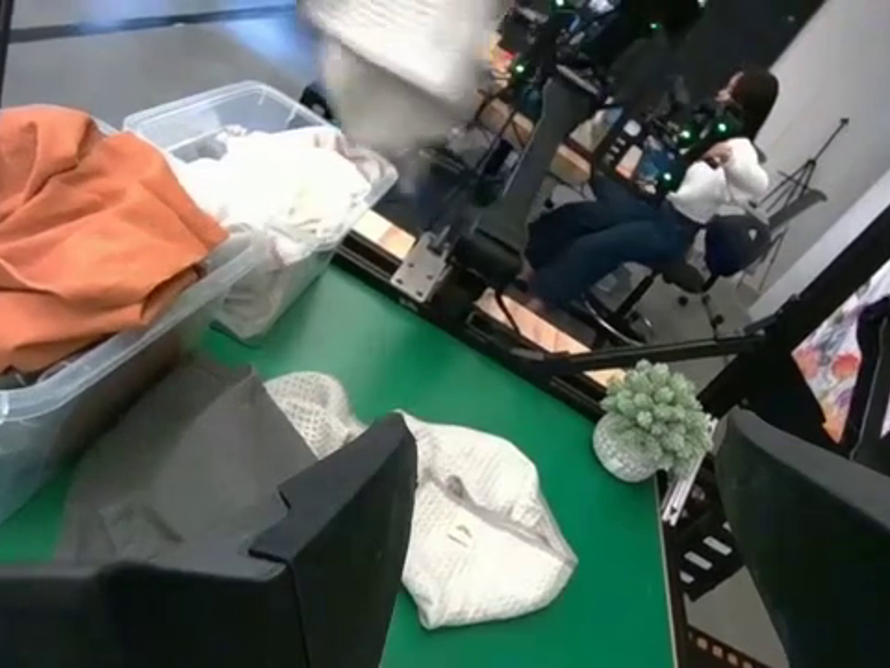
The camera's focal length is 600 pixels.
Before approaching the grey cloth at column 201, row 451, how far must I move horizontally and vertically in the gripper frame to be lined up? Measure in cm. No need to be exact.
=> Left by 26 centimetres, down by 19 centimetres
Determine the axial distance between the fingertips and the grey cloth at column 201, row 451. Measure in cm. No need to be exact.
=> 32 centimetres
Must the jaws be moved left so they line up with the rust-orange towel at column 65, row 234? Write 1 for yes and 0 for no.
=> 1
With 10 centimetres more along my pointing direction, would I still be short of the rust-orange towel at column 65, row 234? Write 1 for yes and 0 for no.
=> 1
